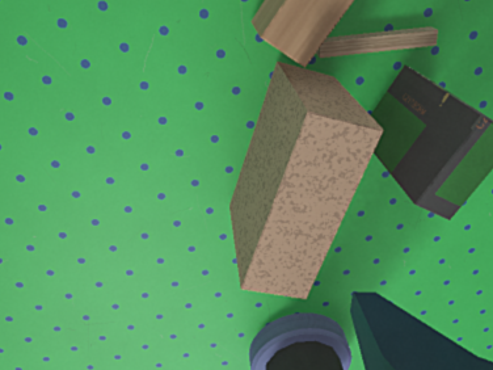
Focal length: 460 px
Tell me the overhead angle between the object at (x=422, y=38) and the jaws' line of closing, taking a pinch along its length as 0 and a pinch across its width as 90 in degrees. 6
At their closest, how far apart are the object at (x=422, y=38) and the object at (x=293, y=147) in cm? 1.1
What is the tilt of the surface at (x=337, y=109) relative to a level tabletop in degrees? 90
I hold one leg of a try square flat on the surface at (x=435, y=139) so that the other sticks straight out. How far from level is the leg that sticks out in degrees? 0
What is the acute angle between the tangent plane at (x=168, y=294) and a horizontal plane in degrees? 0
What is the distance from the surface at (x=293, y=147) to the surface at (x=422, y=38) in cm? 12.7
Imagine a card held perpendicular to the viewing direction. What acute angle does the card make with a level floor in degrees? 31
